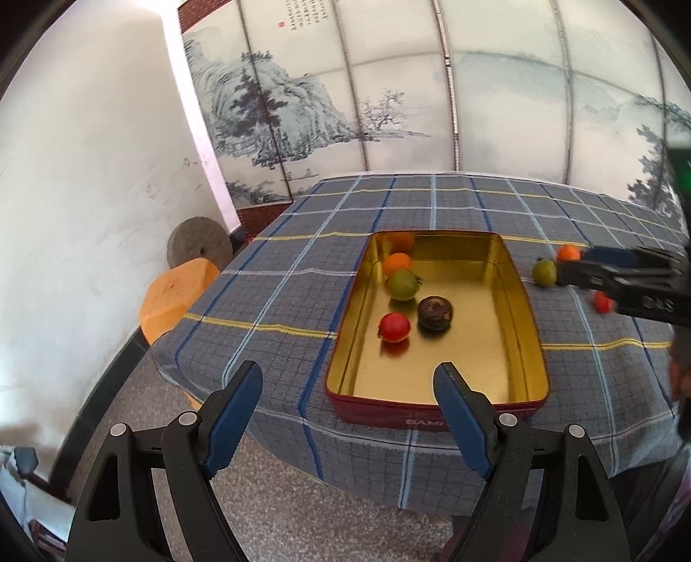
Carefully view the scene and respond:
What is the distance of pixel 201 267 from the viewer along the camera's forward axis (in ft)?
2.68

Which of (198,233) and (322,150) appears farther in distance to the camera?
(198,233)

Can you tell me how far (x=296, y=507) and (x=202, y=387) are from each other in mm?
604

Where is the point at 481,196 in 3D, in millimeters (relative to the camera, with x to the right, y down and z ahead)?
(296, -211, 501)

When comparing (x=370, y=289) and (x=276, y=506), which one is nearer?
(x=370, y=289)

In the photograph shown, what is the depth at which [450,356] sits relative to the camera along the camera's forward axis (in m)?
0.24

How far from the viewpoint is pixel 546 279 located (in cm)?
26.2

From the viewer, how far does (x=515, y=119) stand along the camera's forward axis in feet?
2.24

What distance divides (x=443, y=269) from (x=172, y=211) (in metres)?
1.60

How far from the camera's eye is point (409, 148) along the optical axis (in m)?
1.01

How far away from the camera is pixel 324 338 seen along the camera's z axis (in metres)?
0.29

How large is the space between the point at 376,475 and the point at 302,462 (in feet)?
0.35

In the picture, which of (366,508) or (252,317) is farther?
(366,508)

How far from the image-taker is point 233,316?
343 millimetres

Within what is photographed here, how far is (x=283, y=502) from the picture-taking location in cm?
60.7

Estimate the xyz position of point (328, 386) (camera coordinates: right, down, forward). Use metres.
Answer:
(-0.014, 0.071, 0.191)

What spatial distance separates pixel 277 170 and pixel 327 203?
3.352ft
